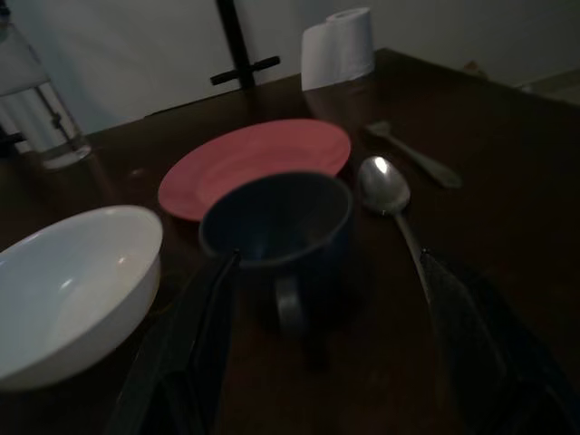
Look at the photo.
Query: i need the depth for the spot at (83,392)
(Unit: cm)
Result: 21.8 centimetres.
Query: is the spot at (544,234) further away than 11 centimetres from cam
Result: Yes.
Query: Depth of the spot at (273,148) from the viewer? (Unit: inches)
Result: 17.9 inches.
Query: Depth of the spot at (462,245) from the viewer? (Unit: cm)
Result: 24.8 centimetres.
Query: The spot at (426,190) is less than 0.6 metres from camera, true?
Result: Yes.
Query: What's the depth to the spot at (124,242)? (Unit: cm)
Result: 28.8 centimetres.
